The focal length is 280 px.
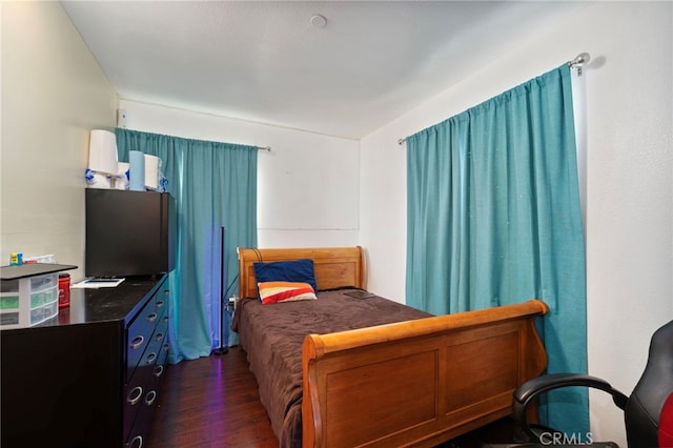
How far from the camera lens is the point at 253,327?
90.7 inches

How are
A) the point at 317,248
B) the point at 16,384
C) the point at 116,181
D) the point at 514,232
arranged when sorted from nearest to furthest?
1. the point at 16,384
2. the point at 514,232
3. the point at 116,181
4. the point at 317,248

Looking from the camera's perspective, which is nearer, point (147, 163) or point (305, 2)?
point (305, 2)

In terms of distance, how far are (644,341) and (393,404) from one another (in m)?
1.24

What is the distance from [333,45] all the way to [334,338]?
5.99 feet

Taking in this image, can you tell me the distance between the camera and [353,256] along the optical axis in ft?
11.9

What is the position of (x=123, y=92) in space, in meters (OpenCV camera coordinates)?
(-1.95, -1.21, 2.60)

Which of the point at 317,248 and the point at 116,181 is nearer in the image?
the point at 116,181

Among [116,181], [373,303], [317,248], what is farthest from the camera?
[317,248]

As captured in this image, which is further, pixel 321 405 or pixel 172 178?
pixel 172 178

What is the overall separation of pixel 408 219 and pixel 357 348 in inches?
74.0

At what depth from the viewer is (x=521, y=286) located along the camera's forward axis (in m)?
1.83

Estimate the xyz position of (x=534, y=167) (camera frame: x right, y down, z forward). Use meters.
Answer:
(1.25, -0.35, 1.78)

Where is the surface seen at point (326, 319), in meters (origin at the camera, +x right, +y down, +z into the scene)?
(-0.08, 0.77, 2.29)

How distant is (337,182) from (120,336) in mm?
2978

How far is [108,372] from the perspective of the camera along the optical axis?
1055 mm

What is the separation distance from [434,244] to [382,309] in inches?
29.8

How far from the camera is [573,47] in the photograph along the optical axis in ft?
5.37

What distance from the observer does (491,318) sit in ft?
5.00

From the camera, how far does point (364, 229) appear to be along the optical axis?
3760 mm

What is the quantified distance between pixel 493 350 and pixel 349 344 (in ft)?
3.13

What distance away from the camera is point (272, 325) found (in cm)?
213

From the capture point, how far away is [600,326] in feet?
4.95
